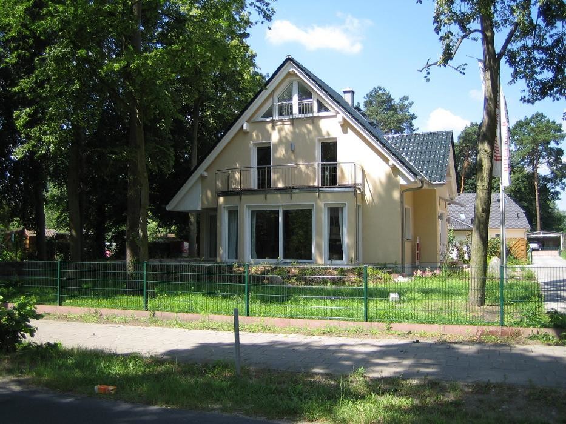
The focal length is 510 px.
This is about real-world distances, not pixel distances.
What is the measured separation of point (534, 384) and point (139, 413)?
4852 millimetres

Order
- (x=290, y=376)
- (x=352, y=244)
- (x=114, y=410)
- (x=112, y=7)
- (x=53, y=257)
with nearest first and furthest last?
1. (x=114, y=410)
2. (x=290, y=376)
3. (x=112, y=7)
4. (x=352, y=244)
5. (x=53, y=257)

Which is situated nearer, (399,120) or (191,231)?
(191,231)

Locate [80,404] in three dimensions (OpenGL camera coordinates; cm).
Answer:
(-240, -229, -605)

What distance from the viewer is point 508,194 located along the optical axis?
74.6m

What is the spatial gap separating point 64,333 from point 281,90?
13.7m

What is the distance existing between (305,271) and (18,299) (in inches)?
247

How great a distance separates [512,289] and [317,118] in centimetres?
1240

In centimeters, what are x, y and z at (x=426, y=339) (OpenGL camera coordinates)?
(263, -235, -941)

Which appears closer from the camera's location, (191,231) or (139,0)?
(139,0)

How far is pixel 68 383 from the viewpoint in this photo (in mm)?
6773

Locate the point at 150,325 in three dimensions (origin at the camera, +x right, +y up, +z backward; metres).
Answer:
(-2.90, -2.49, -11.18)

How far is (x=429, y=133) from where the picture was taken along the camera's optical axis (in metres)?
23.6

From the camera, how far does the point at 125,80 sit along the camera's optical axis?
14.9m

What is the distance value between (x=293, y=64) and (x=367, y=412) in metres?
16.8

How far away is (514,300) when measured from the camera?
9742 mm

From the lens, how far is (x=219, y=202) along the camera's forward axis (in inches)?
832

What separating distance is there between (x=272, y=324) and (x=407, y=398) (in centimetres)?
508

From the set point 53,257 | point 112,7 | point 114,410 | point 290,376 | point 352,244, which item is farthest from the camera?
point 53,257

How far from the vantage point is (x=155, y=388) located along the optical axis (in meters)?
6.41

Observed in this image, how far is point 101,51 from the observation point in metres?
14.7

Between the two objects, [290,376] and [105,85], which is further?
[105,85]

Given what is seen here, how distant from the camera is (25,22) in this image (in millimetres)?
14969
